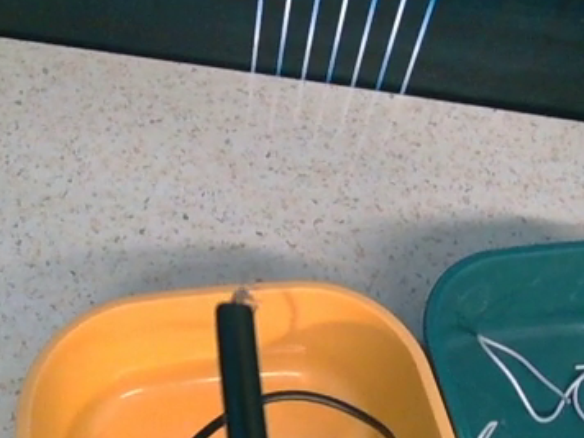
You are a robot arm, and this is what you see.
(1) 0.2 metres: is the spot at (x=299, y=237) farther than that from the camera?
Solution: yep
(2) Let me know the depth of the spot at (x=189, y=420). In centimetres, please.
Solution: The depth is 29.3 centimetres.
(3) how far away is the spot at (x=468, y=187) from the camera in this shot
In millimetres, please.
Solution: Roughly 425 millimetres.
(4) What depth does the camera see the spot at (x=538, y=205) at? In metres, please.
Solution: Somewhere near 0.424 metres.
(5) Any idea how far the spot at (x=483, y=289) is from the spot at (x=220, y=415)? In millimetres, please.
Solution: Estimated: 141 millimetres.
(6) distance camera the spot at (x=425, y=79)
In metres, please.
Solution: Depth: 0.473 metres.
